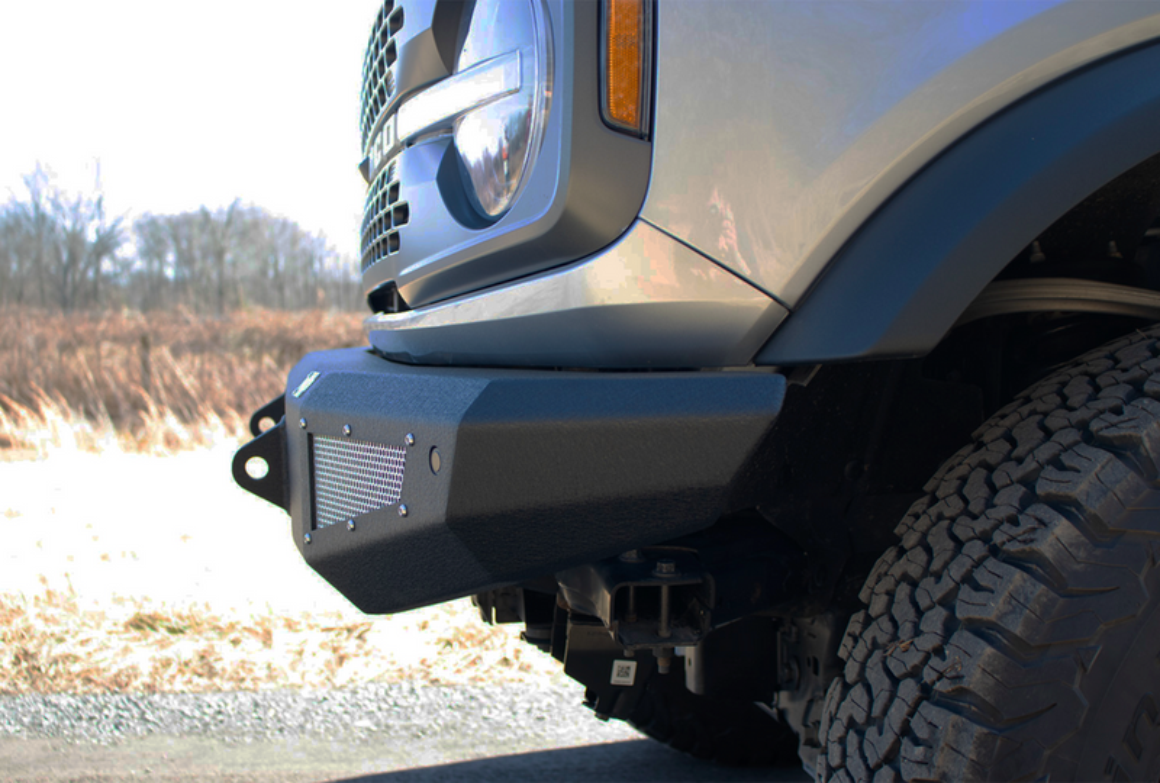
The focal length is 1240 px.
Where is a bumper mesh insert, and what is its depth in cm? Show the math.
Location: (354, 477)
Opposite edges: (315, 489), (405, 463)
Size in pixels = √((405 - 315)² + (489 - 463)²) = 94 px
Real size ≈ 9.5 cm
Depth = focal length × real size / size in pixels = 1240 × 9.5 / 94 = 125.3 cm
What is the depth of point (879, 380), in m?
1.240
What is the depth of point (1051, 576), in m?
1.049
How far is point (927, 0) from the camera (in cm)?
106.7
